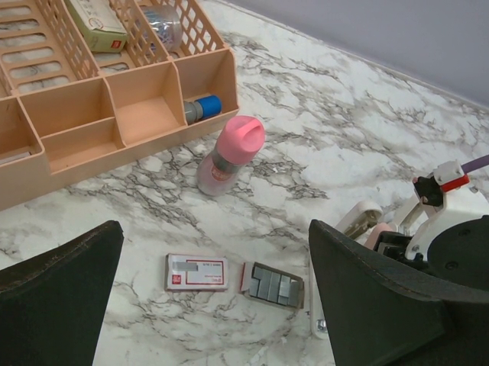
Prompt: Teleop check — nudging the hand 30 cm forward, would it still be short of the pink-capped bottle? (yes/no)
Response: No.

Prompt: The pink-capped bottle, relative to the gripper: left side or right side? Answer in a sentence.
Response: I'd say right.

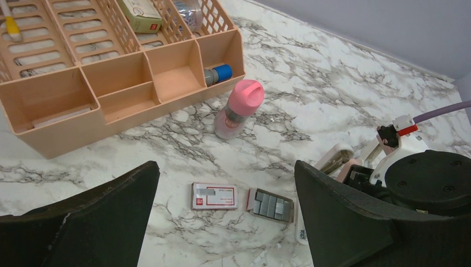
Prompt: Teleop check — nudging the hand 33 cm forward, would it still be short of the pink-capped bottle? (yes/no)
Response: No.

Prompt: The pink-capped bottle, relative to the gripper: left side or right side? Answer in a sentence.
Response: I'd say right.

